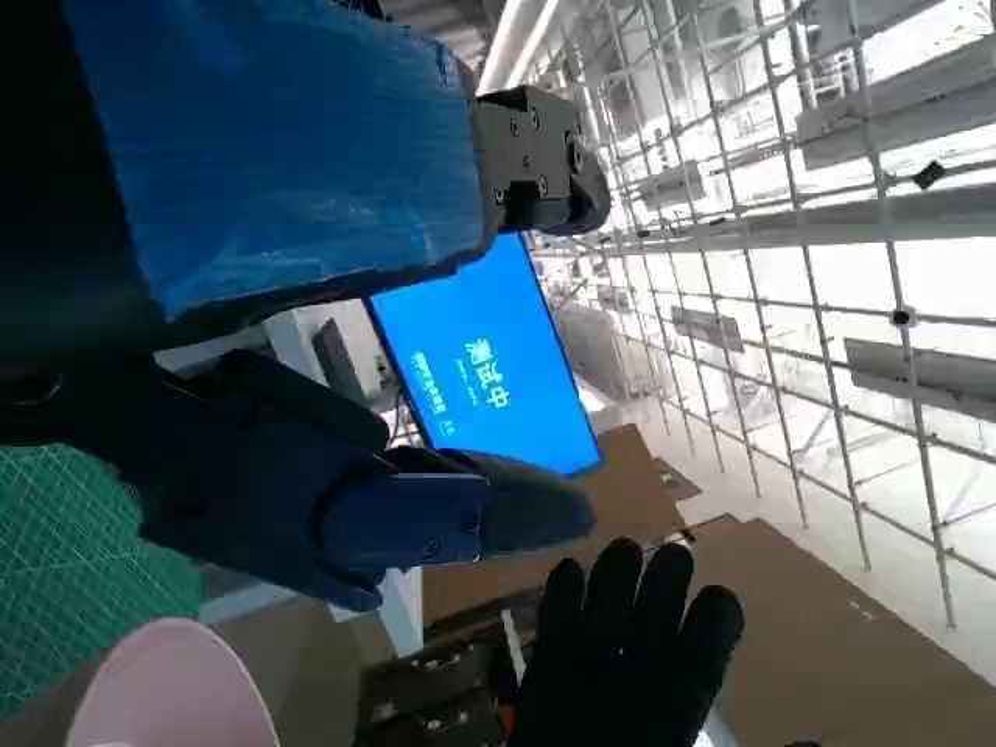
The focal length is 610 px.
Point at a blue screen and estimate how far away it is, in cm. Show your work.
Pixel: (490, 366)
Endpoints: (413, 409), (558, 345)
Span in the image = √((558 - 413)² + (409 - 345)²) = 158 px
Real span ≈ 32.5 cm
Depth = focal length · real span / span in the image = 610 · 32.5 / 158 = 125.5 cm
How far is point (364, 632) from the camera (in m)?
2.917
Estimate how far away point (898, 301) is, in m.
2.884
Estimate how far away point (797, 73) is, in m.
3.077
